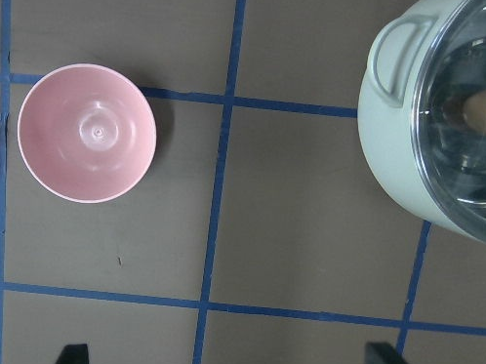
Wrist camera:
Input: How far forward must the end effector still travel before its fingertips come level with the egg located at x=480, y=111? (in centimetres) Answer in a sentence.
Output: The fingertips would come level with the egg located at x=480, y=111 after a forward move of 28.0 cm.
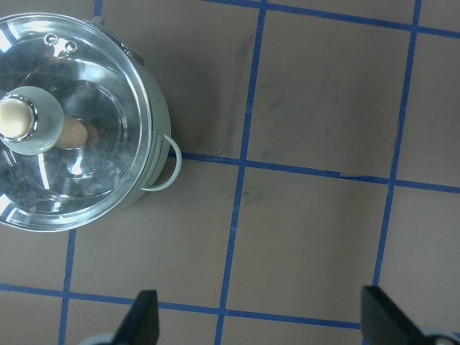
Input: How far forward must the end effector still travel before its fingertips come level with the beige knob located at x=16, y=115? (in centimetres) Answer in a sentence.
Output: The fingertips would come level with the beige knob located at x=16, y=115 after a forward move of 15.4 cm.
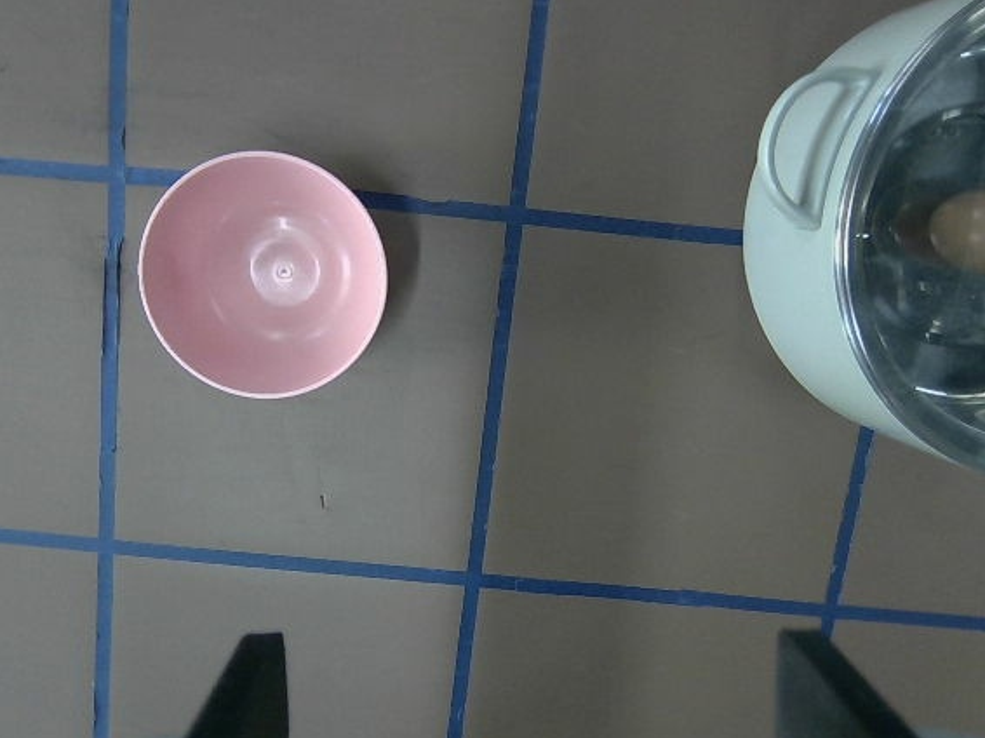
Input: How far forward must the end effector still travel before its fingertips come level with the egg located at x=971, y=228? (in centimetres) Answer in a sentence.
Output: The fingertips would come level with the egg located at x=971, y=228 after a forward move of 27.7 cm.
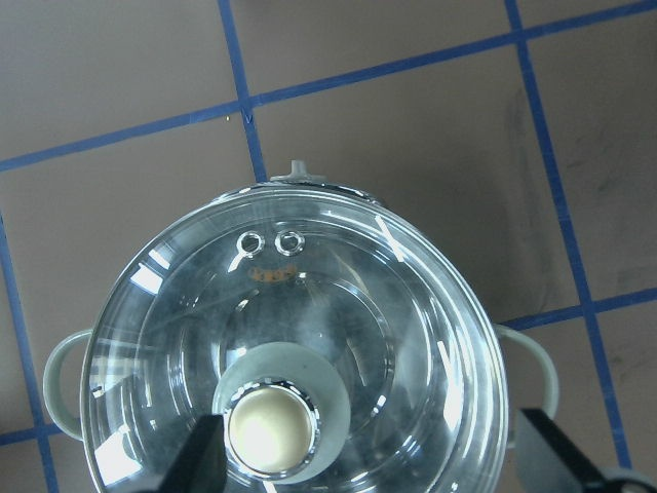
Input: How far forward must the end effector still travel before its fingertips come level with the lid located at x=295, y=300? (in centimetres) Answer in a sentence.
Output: The fingertips would come level with the lid located at x=295, y=300 after a forward move of 17.8 cm.
